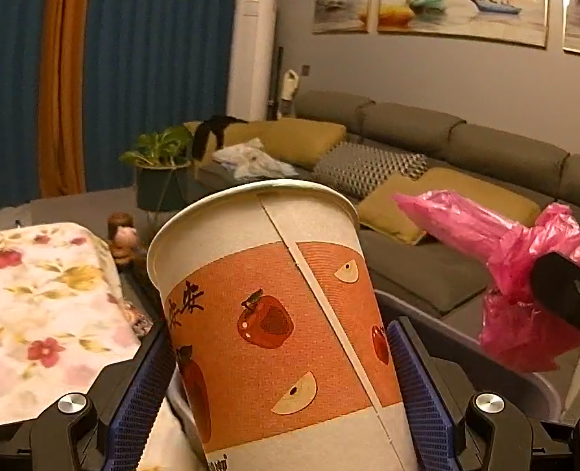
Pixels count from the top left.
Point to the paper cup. [280, 348]
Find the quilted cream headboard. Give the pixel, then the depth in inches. no quilted cream headboard visible
